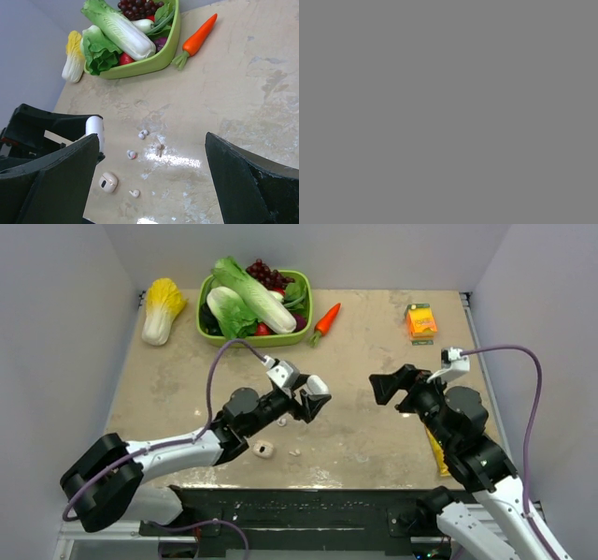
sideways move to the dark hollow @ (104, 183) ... left by 0.126 metres
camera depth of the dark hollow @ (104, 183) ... 0.474 metres
